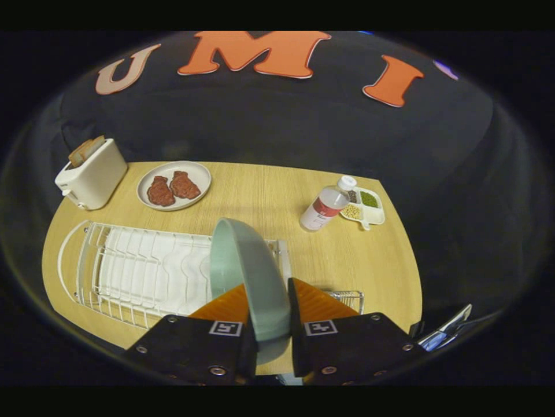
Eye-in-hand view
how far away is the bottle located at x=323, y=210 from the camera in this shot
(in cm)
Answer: 34.5 cm.
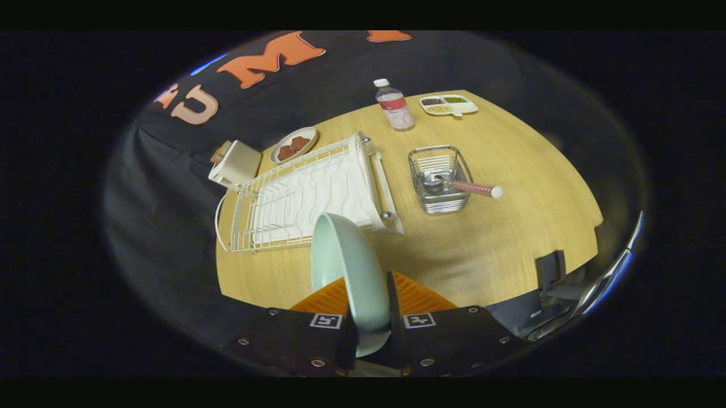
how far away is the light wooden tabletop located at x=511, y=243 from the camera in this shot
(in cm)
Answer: 23.2 cm.
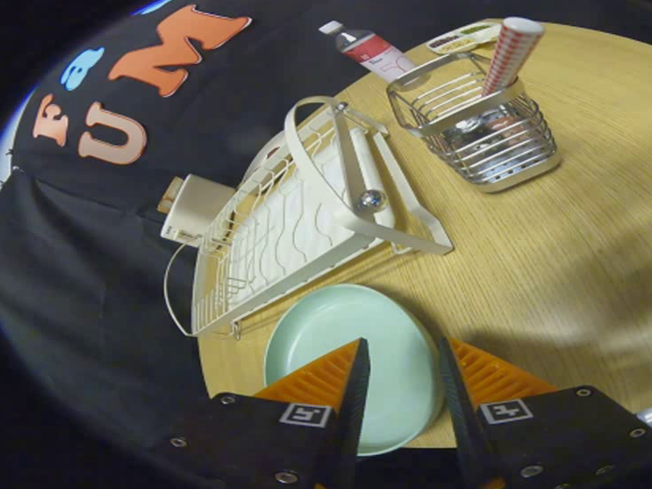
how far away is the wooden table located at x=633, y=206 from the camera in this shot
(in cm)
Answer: 9.6 cm.
